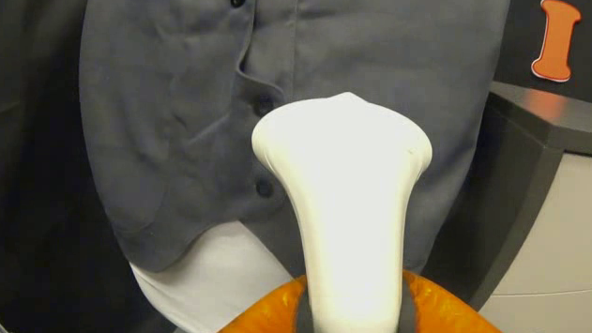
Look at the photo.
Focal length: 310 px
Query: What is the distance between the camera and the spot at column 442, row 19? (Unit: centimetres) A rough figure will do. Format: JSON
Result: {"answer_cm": 19}
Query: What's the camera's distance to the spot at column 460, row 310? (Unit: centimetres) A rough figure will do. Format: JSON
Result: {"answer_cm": 9}
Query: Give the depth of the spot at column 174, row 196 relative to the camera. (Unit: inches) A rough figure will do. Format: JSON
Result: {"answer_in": 11}
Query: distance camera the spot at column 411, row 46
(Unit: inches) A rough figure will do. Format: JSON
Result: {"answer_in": 8}
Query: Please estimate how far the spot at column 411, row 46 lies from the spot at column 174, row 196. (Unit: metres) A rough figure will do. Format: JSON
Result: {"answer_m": 0.26}
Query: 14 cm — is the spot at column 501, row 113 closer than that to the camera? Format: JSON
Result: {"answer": false}
